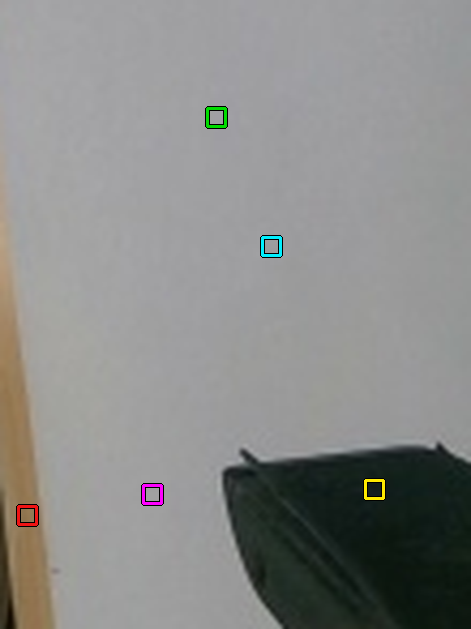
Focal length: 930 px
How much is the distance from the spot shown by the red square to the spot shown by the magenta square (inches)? Approx. 6.2 inches
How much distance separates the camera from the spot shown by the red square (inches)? Approx. 18.5 inches
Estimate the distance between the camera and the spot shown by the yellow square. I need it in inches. Approx. 3.4 inches
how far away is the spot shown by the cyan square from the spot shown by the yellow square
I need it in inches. Approx. 7.4 inches
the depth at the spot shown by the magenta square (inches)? Approx. 13.1 inches
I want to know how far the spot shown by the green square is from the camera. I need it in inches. Approx. 11.4 inches
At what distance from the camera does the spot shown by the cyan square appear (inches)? Approx. 10.6 inches
